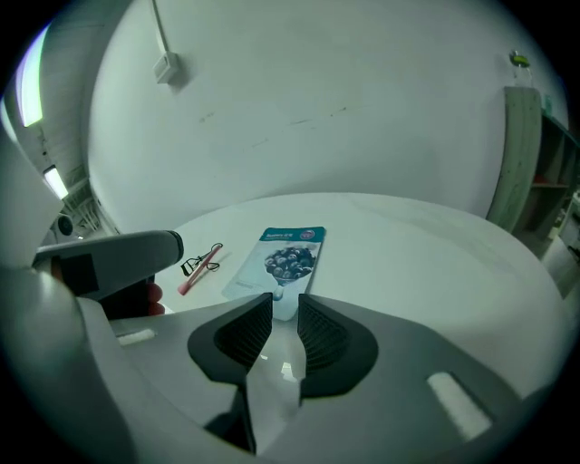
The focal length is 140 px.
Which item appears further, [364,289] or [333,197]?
[333,197]

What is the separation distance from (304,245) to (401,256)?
4.82 inches

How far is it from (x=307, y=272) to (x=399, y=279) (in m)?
0.098

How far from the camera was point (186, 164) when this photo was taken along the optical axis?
0.434 m

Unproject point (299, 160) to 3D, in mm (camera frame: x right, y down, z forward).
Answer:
(39, -179, 344)

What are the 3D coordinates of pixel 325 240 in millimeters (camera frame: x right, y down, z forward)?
(58, 18, 189)

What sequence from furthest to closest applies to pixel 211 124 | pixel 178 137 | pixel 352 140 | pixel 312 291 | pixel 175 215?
pixel 175 215
pixel 178 137
pixel 211 124
pixel 352 140
pixel 312 291

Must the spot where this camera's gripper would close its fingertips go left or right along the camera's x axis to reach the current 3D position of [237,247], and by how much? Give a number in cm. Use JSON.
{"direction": "left", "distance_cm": 8.3}

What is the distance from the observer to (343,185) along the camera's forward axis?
35.1cm

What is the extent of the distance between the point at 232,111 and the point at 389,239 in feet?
1.497

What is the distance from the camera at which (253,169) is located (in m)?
0.392

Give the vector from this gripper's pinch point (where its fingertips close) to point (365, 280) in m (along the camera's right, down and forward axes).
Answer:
(0.090, 0.001, 0.018)

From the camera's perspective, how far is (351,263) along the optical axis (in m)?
0.147

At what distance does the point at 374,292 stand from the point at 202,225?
0.516 m

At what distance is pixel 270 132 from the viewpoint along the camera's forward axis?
31.6cm

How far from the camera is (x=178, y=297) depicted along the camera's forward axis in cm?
19.0

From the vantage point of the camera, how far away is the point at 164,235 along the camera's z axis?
68mm

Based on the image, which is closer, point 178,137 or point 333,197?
point 333,197

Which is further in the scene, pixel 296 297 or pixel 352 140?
pixel 352 140

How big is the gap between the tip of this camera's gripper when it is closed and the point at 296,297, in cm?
3.7

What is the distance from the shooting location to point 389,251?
139 mm

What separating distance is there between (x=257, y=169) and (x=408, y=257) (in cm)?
40.5

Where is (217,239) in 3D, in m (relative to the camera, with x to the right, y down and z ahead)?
(-0.166, 0.029, 0.315)

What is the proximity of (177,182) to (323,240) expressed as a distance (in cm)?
65.9

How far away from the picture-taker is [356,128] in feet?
0.844

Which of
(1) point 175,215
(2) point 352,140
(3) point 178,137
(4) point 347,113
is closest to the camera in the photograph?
(4) point 347,113

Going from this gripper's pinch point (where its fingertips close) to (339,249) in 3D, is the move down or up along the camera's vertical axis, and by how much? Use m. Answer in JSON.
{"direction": "up", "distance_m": 0.025}
